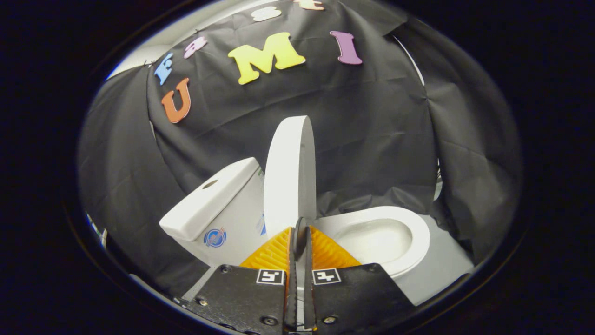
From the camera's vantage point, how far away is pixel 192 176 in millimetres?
743

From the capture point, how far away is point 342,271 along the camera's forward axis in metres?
0.060
